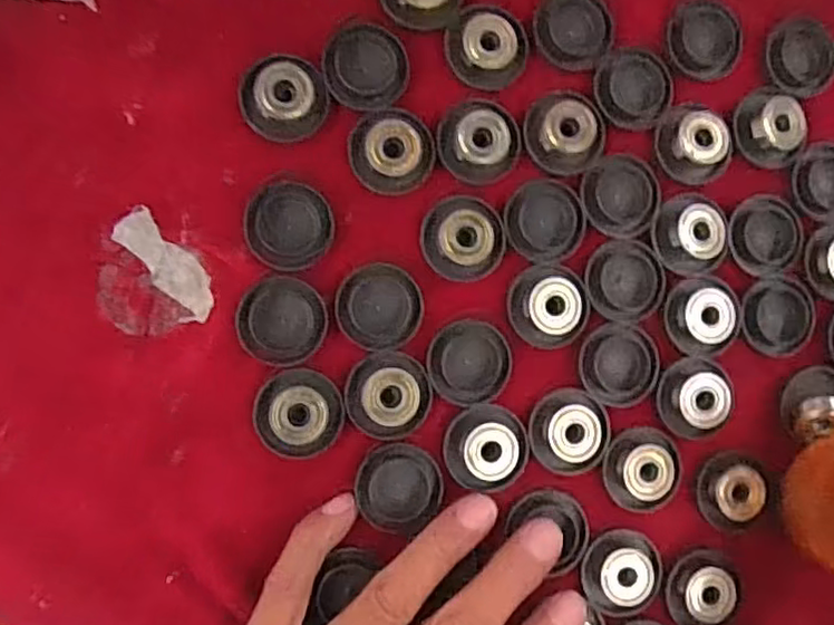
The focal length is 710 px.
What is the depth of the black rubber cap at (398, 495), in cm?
27.0
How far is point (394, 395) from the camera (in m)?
0.27
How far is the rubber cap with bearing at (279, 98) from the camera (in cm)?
26.8
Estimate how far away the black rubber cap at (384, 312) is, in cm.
27.1
